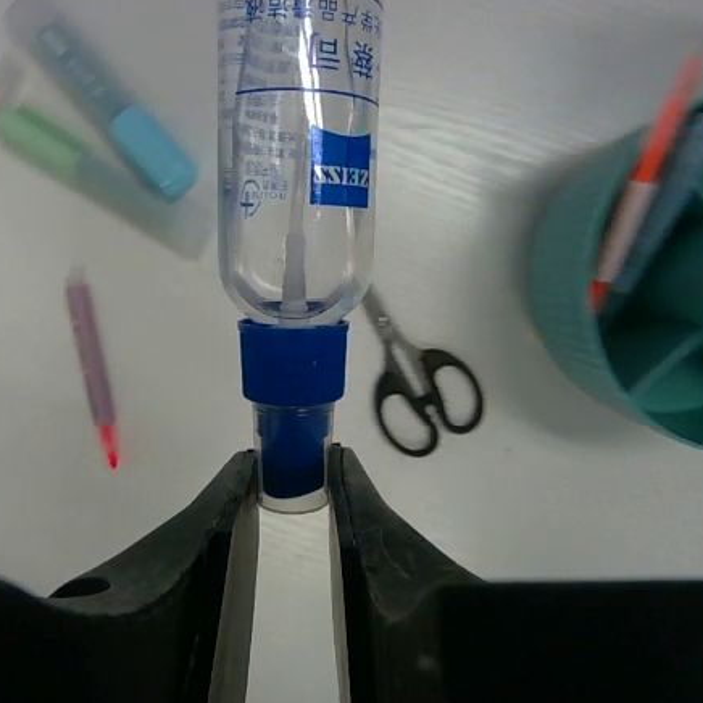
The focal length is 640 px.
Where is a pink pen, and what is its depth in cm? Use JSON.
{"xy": [79, 294], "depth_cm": 32.9}
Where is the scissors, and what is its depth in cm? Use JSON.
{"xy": [423, 397], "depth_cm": 34.8}
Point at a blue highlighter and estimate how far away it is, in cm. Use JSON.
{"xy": [36, 23], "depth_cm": 30.7}
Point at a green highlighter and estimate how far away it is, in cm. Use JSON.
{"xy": [8, 123], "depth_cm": 31.1}
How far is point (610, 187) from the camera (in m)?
0.254
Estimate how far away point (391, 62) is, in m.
0.319
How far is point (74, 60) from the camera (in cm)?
30.2
